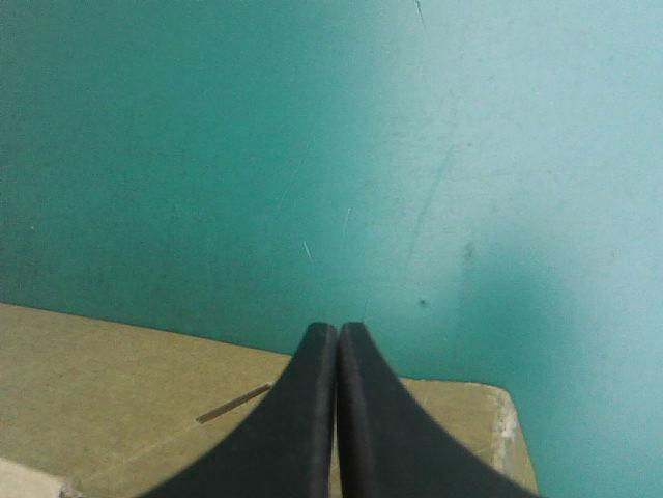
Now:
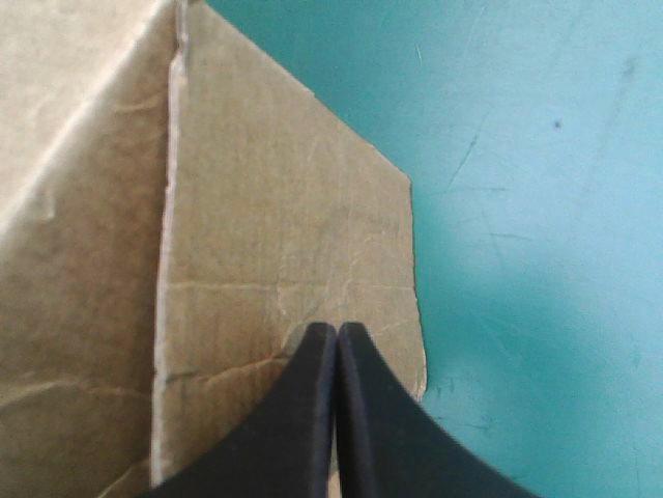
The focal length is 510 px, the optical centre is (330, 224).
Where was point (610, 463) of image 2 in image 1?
out of view
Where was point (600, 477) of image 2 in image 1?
out of view
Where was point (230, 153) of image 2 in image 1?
out of view
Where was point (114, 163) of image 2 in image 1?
out of view
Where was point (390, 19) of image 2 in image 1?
[278, 221]
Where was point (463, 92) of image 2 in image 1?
[347, 280]
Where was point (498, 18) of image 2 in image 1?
[362, 216]
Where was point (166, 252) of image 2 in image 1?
out of view
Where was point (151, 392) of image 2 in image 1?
out of view
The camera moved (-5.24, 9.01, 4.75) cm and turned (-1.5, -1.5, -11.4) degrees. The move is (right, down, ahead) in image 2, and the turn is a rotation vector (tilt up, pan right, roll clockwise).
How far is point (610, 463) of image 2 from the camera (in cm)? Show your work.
Match in image 1: out of view, so can't triangulate
Estimated depth: about 21.3 cm
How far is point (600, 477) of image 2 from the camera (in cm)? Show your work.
Match in image 1: out of view, so can't triangulate
Estimated depth: about 21.4 cm
